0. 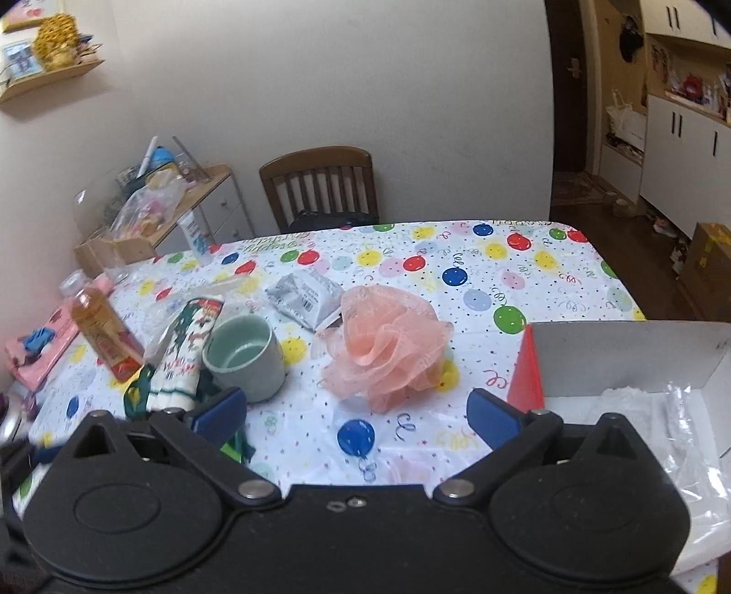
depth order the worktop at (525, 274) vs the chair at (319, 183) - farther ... The chair.
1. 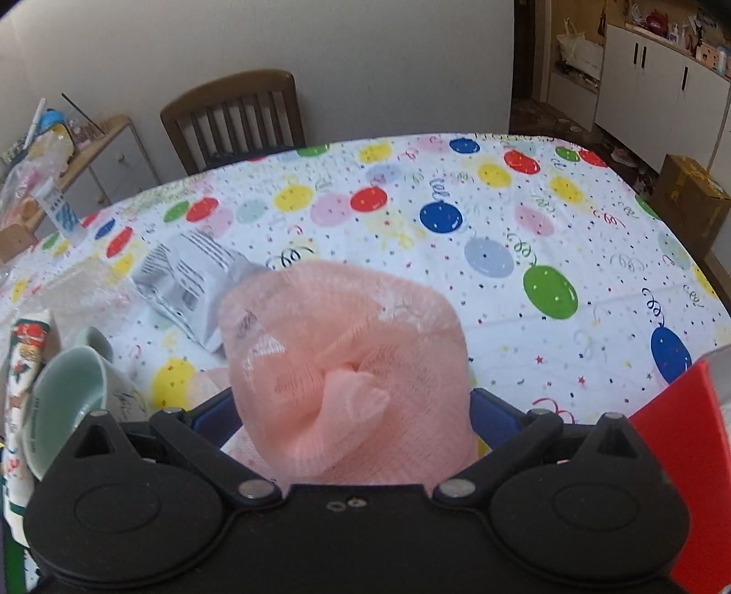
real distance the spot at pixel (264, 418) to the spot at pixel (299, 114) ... 94.5 cm.
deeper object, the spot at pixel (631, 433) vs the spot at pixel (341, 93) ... The spot at pixel (341, 93).
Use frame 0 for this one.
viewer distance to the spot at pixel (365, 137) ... 111.4 cm.
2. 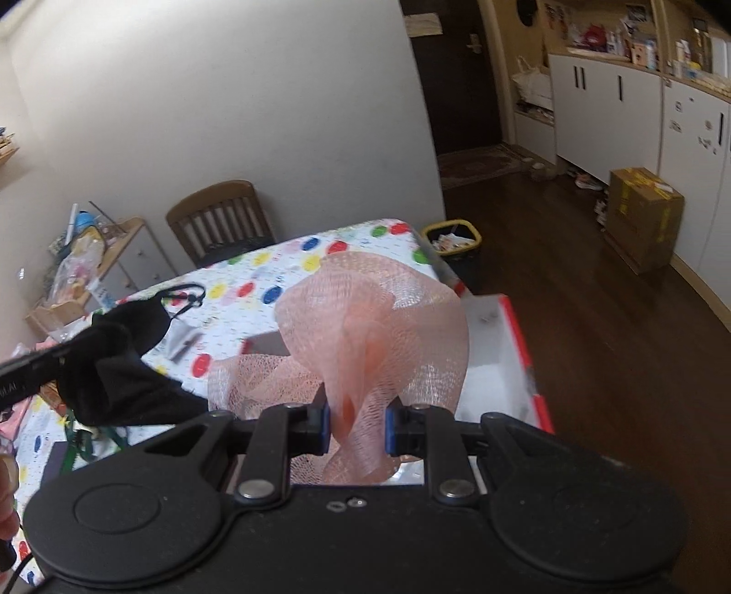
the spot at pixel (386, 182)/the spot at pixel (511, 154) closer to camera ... The spot at pixel (386, 182).
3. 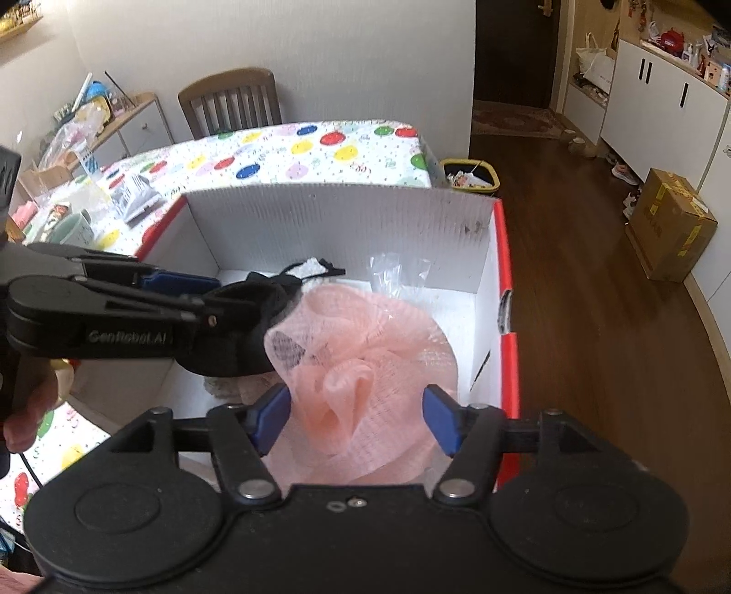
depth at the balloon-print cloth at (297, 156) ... 49.5 cm.
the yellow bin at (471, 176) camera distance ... 122.3 cm.
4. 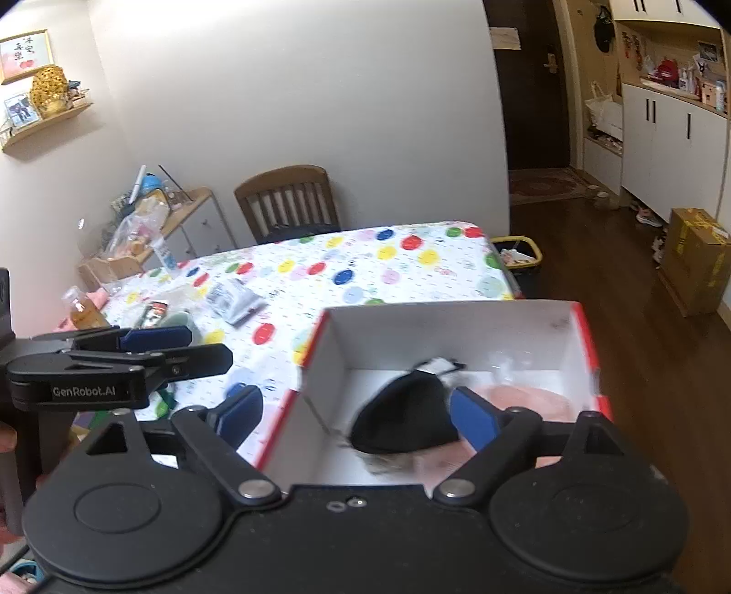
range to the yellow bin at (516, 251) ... 134.5 cm.
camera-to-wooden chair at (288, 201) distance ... 138.0 cm.
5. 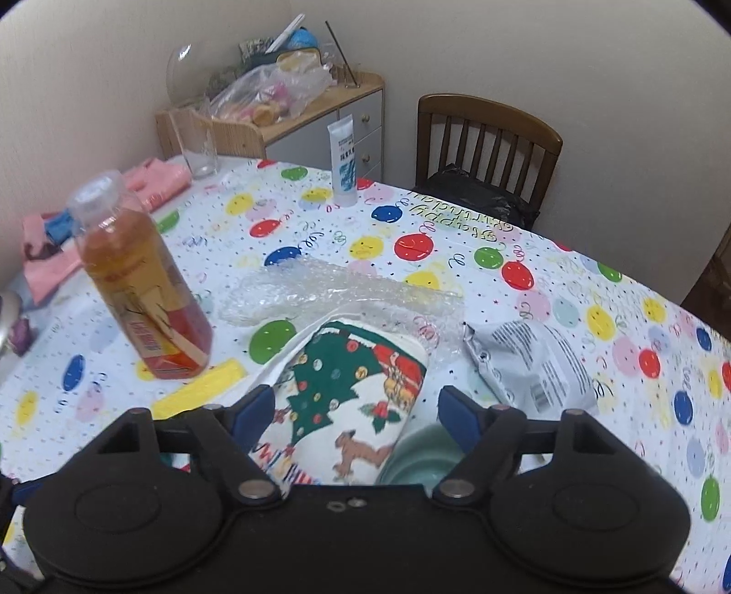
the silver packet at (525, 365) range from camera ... 24.6 cm.
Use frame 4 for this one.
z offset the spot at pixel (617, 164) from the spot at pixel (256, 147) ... 52.3 cm.
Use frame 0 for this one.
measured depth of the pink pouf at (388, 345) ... 31.2 cm.
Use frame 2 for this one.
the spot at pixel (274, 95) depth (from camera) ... 103.1 cm.
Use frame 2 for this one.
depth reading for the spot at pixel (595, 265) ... 139.6 cm.
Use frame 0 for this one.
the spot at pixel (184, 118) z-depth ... 105.7 cm.
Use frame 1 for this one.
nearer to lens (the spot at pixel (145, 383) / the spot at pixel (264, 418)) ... The spot at pixel (264, 418).
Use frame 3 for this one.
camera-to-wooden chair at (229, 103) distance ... 109.4 cm.
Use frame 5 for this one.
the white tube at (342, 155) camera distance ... 38.6 cm.
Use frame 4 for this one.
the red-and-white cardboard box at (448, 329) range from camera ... 35.6 cm.
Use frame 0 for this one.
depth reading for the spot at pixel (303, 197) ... 126.7 cm.
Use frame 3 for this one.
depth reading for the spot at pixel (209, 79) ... 97.8 cm.
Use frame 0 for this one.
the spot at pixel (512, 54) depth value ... 83.6 cm.
